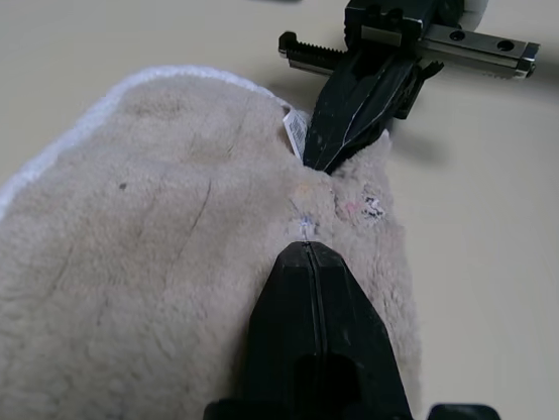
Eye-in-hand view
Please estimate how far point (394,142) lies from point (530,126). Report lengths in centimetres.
About 9.5 cm.
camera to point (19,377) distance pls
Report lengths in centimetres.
Somewhere near 12.2 cm.
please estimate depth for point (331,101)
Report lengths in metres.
About 0.193 m.
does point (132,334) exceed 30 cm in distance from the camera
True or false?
False
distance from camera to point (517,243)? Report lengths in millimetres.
Close to 186 mm.
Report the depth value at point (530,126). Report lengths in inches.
About 9.9 in from the camera.
